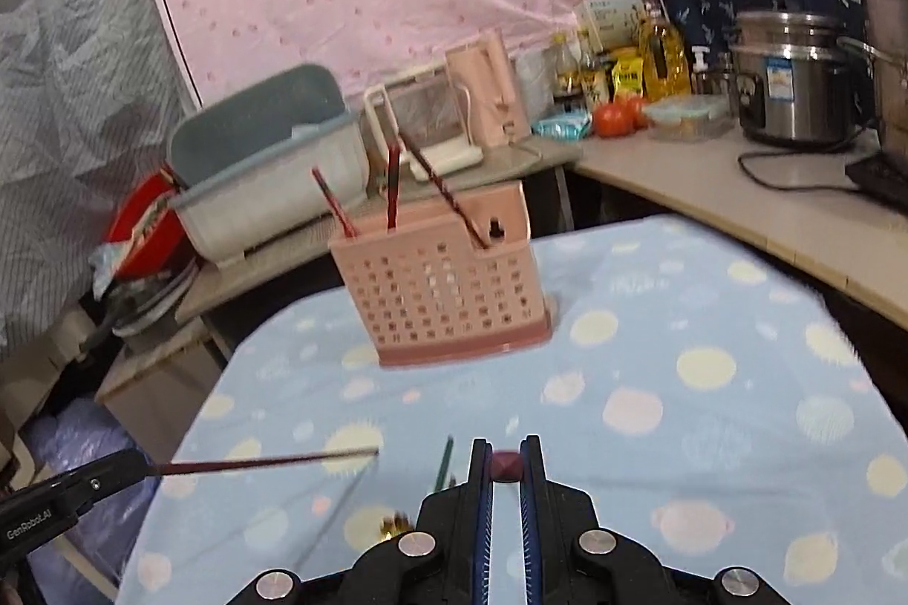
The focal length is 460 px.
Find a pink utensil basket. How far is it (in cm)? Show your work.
Location: (432, 295)
Opposite edges: (422, 201), (456, 359)
Span in the image = sqrt((456 - 422)**2 + (359 - 201)**2) = 162 px
Actual span ~ 16.3 cm
Distance from the camera = focal length * actual span / span in the image = 460 * 16.3 / 162 = 46.3 cm
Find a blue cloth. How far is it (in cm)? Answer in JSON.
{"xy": [696, 390], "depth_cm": 35.1}
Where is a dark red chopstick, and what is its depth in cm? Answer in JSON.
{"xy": [465, 225], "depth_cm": 38.5}
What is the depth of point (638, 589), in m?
0.063
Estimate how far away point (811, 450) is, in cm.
27.1
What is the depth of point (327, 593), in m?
0.067
